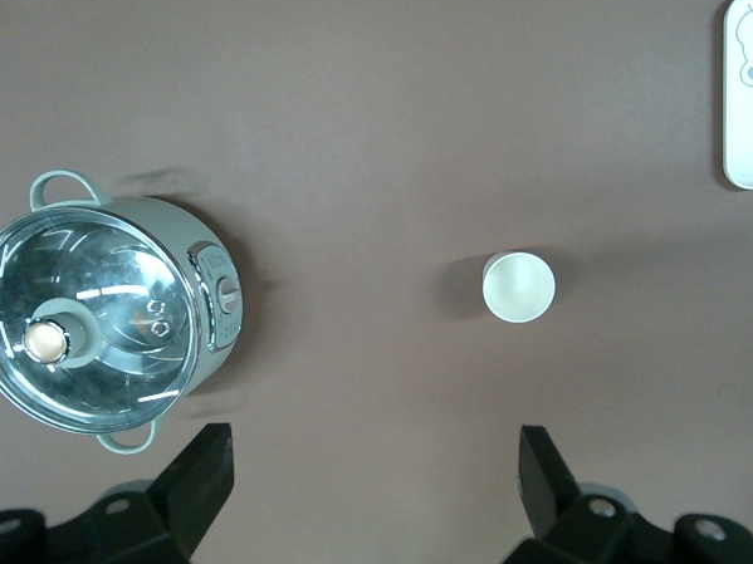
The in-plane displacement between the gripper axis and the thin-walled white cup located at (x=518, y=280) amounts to 13.9 cm right and 1.3 cm up.
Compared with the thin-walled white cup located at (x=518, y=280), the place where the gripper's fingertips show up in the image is lower.
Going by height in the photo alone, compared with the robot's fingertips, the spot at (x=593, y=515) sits lower.
